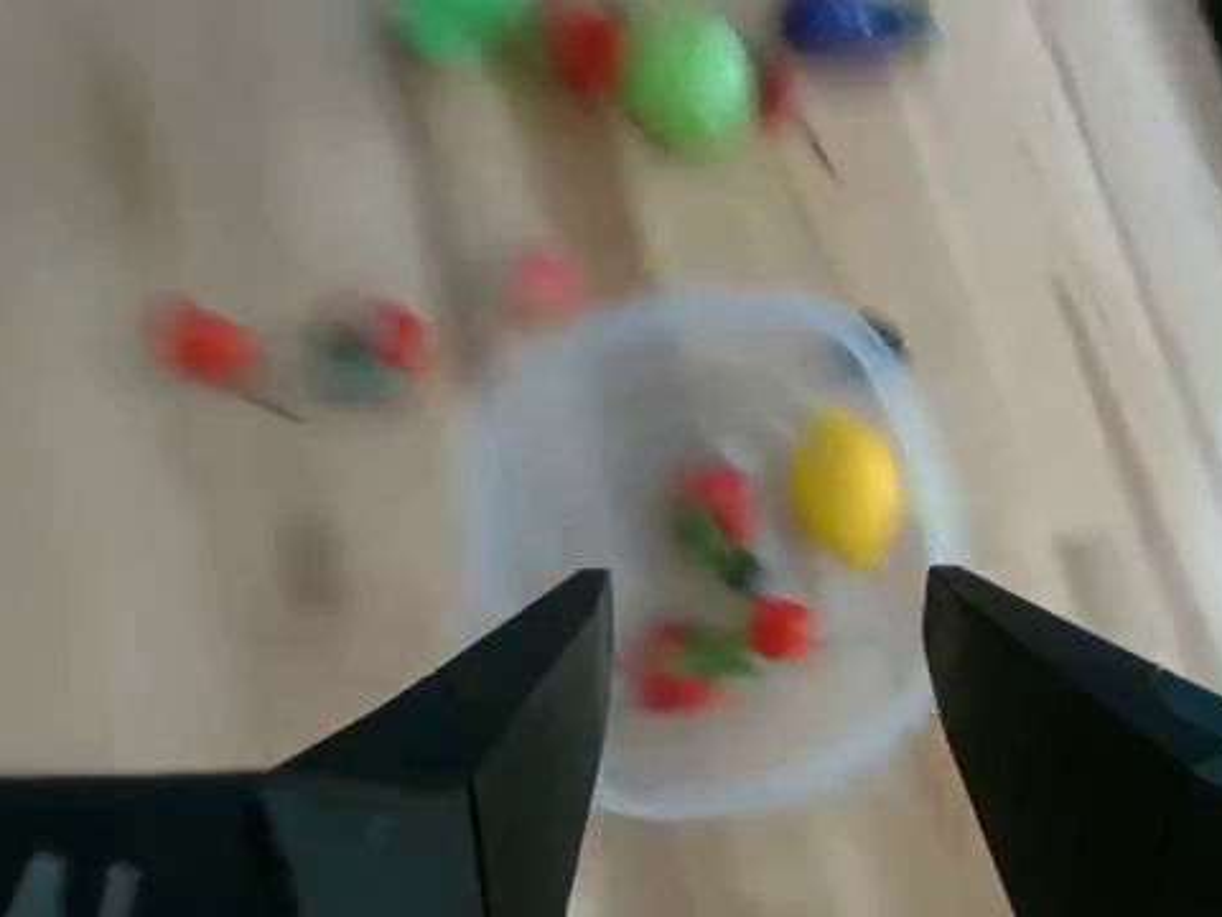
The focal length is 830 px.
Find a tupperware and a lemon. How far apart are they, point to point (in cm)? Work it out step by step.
Tupperware: pixel (538, 434), depth ≈ 31.8 cm
Lemon: pixel (846, 490), depth ≈ 29.2 cm
Offset in the image plane ≈ 11.6 cm
Depth offset = 31.8 - 29.2 = 2.6 cm
Distance = √(offset in the image plane² + depth offset²) = √(11.6² + 2.6²) = 11.9 cm
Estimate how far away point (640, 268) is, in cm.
34.0
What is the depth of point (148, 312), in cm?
30.9
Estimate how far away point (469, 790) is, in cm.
5.8
